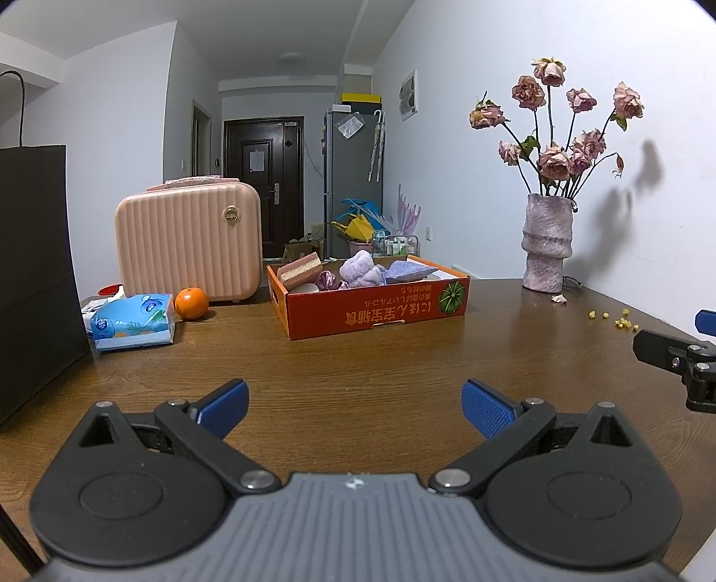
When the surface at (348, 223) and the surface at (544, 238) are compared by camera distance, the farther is the surface at (348, 223).
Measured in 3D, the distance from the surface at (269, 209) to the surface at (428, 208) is 10.5 ft.
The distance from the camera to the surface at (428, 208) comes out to 6.8 ft.
